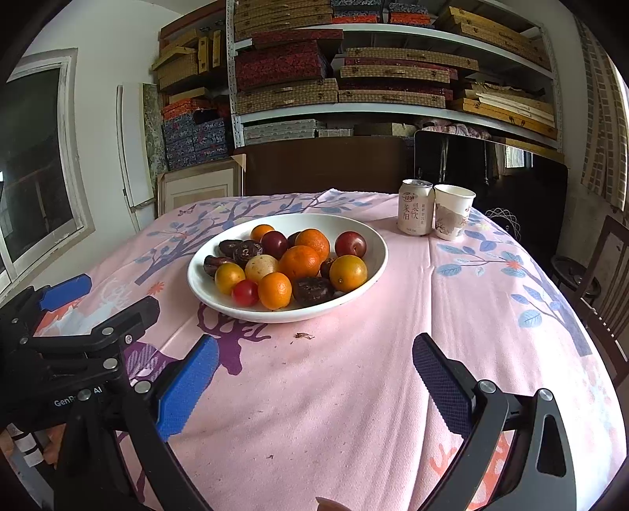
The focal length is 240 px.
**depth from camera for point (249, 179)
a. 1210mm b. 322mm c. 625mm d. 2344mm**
a

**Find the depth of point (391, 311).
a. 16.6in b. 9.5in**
b

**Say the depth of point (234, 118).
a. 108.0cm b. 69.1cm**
a

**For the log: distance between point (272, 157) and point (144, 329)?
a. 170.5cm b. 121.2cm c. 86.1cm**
b

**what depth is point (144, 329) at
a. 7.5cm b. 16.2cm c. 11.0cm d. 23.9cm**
c

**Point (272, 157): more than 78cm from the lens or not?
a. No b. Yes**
b

